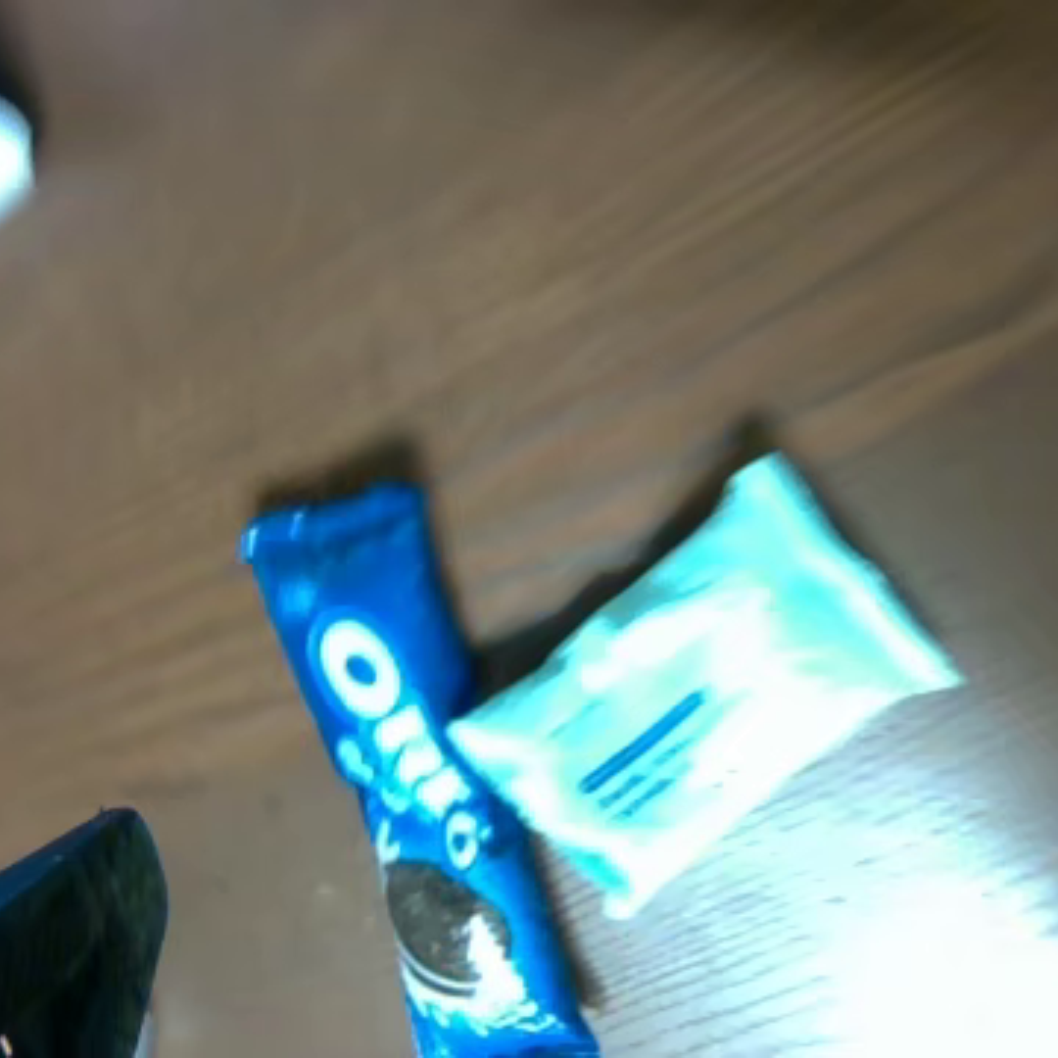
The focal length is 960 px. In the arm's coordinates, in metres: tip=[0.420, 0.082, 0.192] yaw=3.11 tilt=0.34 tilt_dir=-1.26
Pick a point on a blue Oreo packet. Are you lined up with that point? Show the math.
Blue Oreo packet: pixel (345, 562)
Spot straight below the gripper: (697, 579)
Error right in the image ≈ -0.104 m
Error up in the image ≈ 0.003 m
Image right, in the arm's axes = (cos(yaw), sin(yaw)) = (cos(3.11), sin(3.11)) = (-1.000, 0.032)
Image up, in the arm's axes = (-sin(yaw), cos(yaw)) = (-0.032, -1.000)
Move = error right × image right + error up × image up = -0.104 × (-1.000, 0.032) + 0.003 × (-0.032, -1.000) = (0.104, -0.006) m
New position = tip + move = (0.420, 0.082) + (0.104, -0.006) = (0.524, 0.076) m
Distance to move = √(0.104² + (-0.006)²) = 0.104 m
Lined up (within 0.02 m)? 0.104 ≥ 0.02, so no
